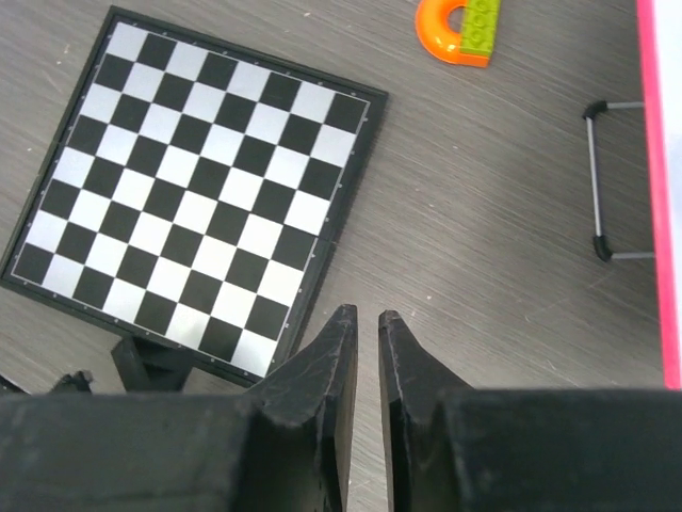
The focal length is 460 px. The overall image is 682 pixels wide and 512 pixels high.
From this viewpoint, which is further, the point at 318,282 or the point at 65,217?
the point at 65,217

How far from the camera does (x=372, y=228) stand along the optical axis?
1.514 ft

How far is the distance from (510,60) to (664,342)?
356 mm

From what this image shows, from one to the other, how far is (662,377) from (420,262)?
0.821 ft

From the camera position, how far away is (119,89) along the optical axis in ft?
1.63

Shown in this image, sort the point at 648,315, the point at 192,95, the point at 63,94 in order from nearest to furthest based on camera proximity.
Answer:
1. the point at 648,315
2. the point at 192,95
3. the point at 63,94

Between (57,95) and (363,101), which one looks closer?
(363,101)

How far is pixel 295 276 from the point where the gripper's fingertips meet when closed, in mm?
303

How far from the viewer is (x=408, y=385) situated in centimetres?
8.3

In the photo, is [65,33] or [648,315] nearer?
[648,315]

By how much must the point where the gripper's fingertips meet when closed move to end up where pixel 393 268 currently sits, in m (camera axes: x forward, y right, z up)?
(0.305, 0.044, 0.008)

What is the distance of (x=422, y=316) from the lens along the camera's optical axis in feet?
1.46

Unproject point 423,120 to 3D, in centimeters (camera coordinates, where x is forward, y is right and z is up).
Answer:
(46.5, 8.5, 13.8)

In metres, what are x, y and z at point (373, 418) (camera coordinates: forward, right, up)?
(0.442, 0.032, -0.157)

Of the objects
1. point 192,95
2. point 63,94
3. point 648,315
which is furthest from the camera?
point 63,94

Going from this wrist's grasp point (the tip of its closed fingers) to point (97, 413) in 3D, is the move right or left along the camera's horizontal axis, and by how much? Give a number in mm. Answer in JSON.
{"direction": "left", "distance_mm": 27}

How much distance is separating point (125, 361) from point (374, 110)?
0.31 metres

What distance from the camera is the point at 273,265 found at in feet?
1.48

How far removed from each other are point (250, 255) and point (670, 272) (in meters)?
0.35

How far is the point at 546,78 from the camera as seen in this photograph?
1.480ft

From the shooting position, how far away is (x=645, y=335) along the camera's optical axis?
1.349ft

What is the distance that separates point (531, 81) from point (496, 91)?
3.7 centimetres

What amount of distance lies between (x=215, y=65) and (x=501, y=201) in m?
0.32

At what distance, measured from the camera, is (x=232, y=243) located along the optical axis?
1.514ft

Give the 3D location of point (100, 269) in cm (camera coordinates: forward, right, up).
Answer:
(47.9, -24.0, -1.4)

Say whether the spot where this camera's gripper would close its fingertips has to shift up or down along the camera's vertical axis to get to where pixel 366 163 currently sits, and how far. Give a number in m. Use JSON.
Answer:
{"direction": "up", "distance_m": 0.111}

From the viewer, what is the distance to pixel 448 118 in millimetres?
462
